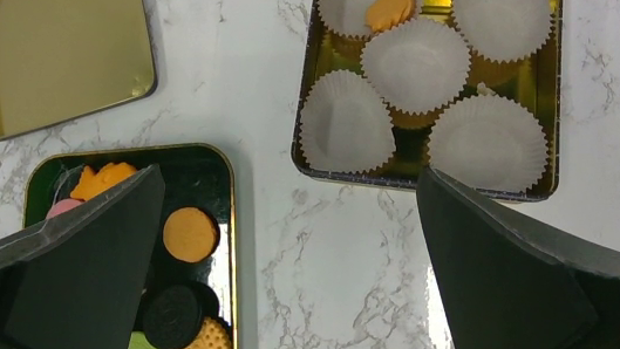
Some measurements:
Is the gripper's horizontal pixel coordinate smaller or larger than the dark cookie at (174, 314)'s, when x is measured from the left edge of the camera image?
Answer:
larger
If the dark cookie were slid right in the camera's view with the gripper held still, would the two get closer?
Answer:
yes
